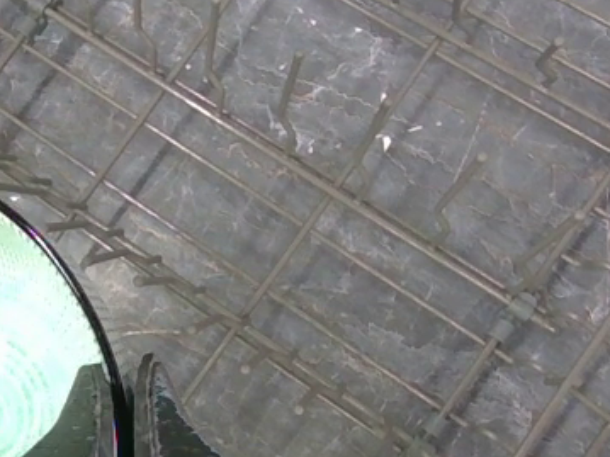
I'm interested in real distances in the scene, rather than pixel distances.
How far is it from the point at <344, 357> over to the point at <102, 366>? No need to be exact. Don't use digits.
Answer: Thirty centimetres.
what depth is the point at <344, 357> at
No need to be exact. Don't use digits.
Answer: Forty-two centimetres.
Let me know whether the point at <347, 116> is farther from the camera than 59 centimetres. Yes or no?
Answer: No.
What is the depth value of the point at <250, 240>? No need to be exact. Don't use digits.
Answer: Forty-three centimetres.
Does the point at <102, 366> or the point at <532, 294> sit farther from the camera?
Answer: The point at <532, 294>.
Please verify whether the lens is less than 25 centimetres from the point at <109, 11>. Yes or no?
Answer: No.
